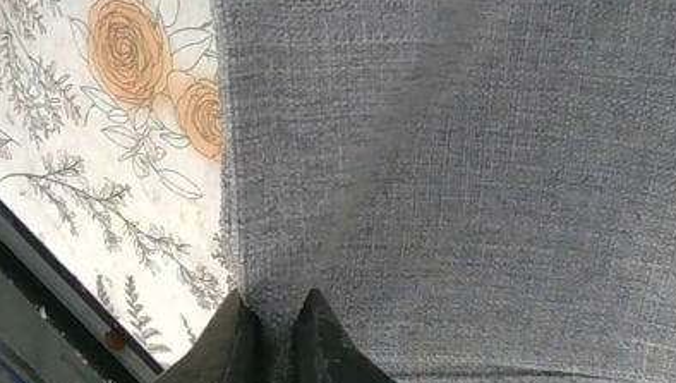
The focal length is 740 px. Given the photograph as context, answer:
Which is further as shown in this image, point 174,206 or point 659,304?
point 174,206

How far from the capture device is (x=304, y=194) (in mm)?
139

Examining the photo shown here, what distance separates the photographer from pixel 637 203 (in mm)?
171

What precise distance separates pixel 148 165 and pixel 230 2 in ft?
0.47

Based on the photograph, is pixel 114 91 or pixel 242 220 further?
pixel 114 91

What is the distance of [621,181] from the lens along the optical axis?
0.17m

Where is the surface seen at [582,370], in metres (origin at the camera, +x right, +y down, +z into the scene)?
(0.060, 0.044, 0.188)

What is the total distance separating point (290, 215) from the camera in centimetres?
13.7

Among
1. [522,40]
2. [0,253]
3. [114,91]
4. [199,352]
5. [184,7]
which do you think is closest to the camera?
[199,352]

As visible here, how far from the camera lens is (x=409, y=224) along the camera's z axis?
0.17 meters

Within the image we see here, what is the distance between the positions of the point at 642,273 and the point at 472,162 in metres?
0.05

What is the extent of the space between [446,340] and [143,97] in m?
0.14

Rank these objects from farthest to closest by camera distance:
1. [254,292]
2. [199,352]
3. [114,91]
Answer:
[114,91]
[254,292]
[199,352]

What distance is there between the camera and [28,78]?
28.3 cm

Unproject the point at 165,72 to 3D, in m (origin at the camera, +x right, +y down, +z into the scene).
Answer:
(-0.057, -0.039, 0.241)

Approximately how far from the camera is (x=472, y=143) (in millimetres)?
169

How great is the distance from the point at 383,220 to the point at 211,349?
6.7 centimetres

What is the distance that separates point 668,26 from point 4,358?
13.57 inches

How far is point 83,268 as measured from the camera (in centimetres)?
30.6

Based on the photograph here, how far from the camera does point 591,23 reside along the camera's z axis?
0.533 ft

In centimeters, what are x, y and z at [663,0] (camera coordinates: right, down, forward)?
(6.5, -3.8, 15.6)

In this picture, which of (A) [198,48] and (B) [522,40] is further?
(A) [198,48]

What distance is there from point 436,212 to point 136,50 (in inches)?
5.05
